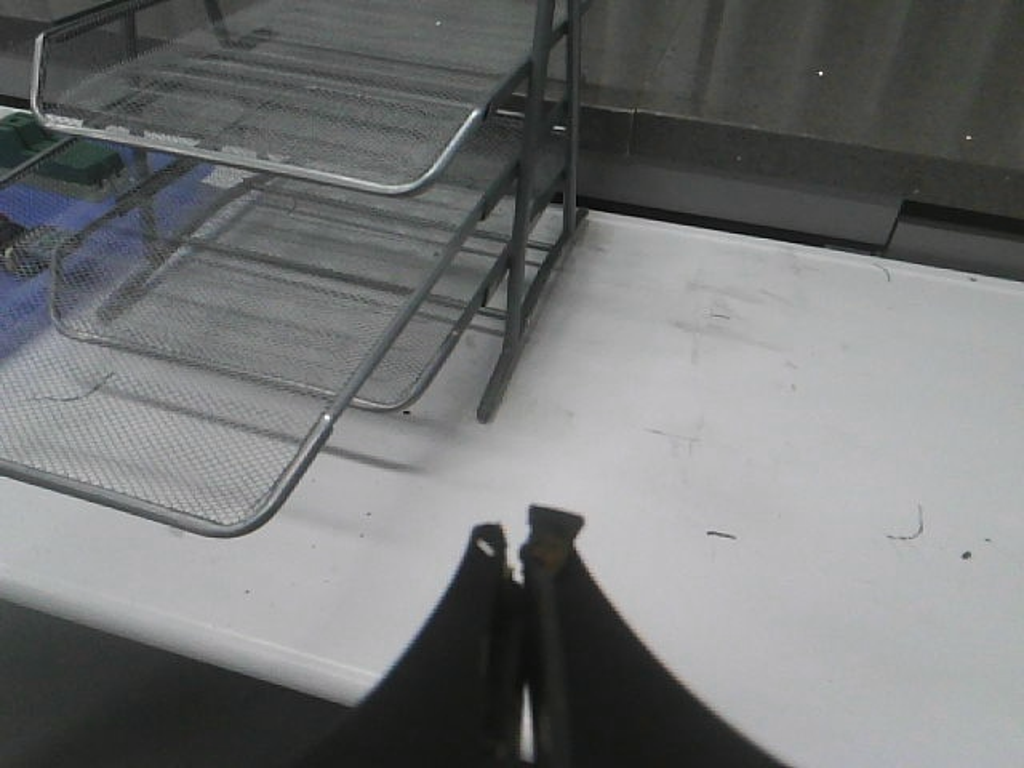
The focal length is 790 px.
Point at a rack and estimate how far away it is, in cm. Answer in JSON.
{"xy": [293, 248], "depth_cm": 61.2}
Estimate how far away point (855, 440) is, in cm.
49.1
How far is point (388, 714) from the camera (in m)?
0.07
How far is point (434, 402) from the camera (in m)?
0.50
